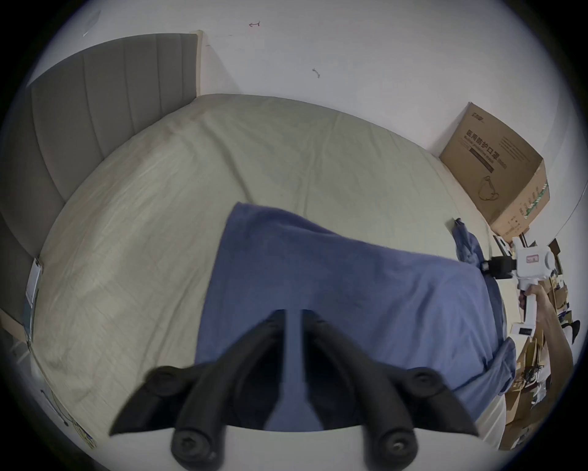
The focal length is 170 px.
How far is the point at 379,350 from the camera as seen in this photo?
5.78 inches

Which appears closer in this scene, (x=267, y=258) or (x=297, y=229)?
(x=267, y=258)

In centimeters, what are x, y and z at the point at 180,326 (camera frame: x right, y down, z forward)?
(-10.6, 8.4, 12.6)

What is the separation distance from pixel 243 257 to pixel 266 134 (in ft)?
1.050

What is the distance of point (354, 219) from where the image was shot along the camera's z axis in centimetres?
25.2

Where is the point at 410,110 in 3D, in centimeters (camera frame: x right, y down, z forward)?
(63.8, -68.7, 64.7)

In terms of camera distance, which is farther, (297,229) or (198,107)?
(198,107)

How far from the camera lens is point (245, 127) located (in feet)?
1.227

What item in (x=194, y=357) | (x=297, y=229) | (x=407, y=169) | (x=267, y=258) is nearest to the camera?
(x=194, y=357)

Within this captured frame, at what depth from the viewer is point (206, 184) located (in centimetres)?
23.4

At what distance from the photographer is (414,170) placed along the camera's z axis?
1.508 feet

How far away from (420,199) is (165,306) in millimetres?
509

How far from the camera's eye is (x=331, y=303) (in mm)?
175

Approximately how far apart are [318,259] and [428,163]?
2.609 feet

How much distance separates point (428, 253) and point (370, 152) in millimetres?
328

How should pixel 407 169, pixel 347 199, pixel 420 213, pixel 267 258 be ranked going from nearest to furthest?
pixel 267 258, pixel 347 199, pixel 420 213, pixel 407 169

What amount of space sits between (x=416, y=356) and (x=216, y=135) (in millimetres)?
530

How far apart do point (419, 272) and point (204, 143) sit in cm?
46.6

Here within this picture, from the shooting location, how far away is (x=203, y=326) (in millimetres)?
132

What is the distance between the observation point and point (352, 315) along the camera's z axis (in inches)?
6.66

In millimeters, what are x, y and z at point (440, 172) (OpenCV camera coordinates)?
(676, -295, 583)

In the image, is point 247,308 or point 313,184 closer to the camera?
point 247,308

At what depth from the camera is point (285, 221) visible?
0.213m
